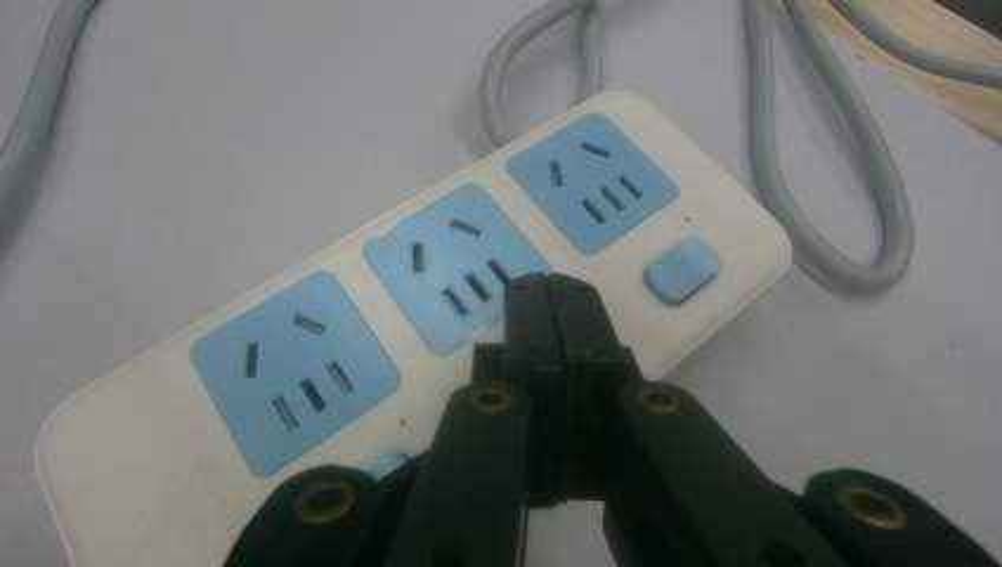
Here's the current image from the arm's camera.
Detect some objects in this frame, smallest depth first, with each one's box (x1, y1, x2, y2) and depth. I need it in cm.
- white blue power strip: [35, 94, 792, 565], 11.0 cm
- gray cable: [480, 0, 600, 146], 15.8 cm
- gray cable: [0, 0, 97, 220], 16.1 cm
- gray cable: [747, 0, 915, 293], 16.8 cm
- gray cable: [829, 0, 1002, 87], 21.5 cm

